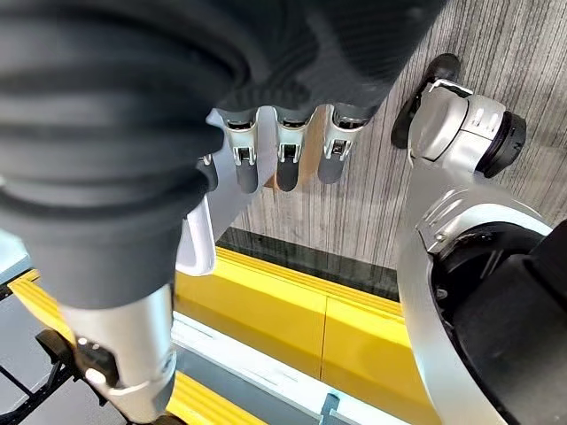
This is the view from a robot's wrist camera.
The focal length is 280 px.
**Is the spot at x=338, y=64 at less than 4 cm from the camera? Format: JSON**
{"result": false}

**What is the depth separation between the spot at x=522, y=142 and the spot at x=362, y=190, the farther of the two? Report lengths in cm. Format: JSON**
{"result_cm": 45.7}

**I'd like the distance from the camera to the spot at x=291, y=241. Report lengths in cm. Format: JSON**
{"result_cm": 92.9}

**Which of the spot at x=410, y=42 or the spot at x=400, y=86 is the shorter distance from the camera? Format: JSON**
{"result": "spot at x=410, y=42"}

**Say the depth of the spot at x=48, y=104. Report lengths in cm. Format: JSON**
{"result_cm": 4.0}

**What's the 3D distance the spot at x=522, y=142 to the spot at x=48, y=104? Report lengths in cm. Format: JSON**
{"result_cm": 38.0}

